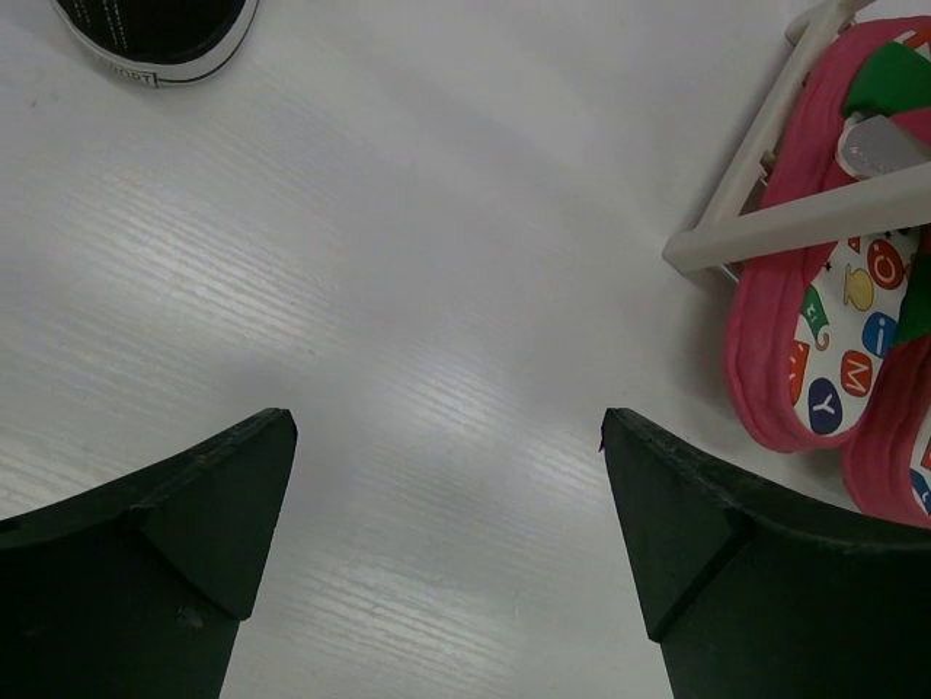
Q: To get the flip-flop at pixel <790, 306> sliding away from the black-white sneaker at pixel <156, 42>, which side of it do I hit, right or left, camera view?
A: left
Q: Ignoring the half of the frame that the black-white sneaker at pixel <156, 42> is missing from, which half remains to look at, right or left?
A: left
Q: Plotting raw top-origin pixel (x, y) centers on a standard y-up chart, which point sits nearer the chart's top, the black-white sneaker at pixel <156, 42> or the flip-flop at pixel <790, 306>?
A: the flip-flop
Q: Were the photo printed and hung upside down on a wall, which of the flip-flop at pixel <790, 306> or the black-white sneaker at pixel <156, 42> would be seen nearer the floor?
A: the black-white sneaker
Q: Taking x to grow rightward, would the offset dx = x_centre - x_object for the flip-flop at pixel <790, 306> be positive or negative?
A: negative
